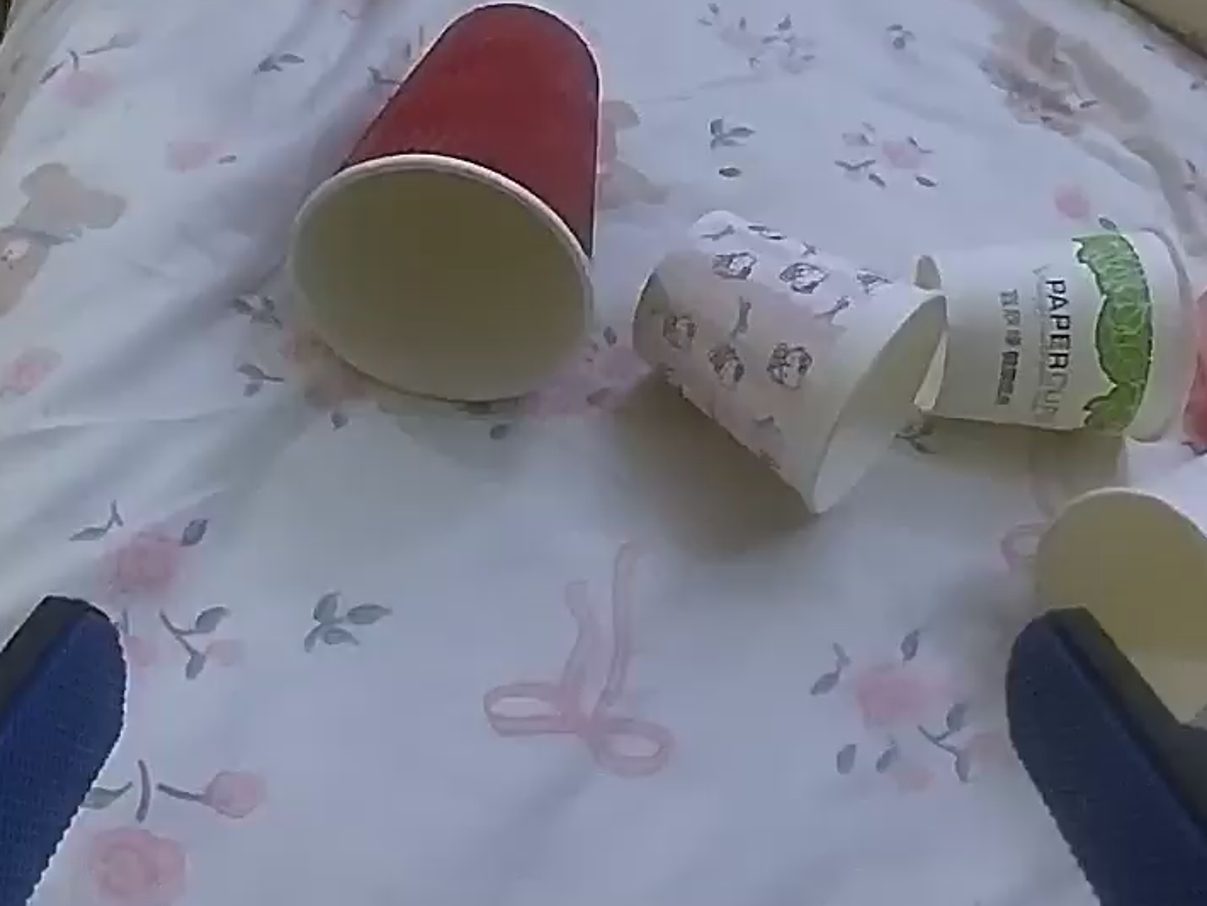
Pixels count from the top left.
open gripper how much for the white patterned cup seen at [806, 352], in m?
0.057 metres
